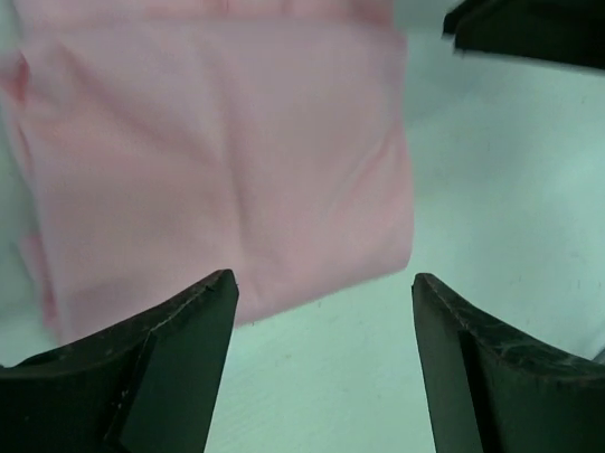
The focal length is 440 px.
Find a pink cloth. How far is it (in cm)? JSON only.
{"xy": [191, 147], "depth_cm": 22.0}
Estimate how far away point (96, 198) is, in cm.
19.7
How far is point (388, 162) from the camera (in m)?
0.299
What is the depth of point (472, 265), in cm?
36.7
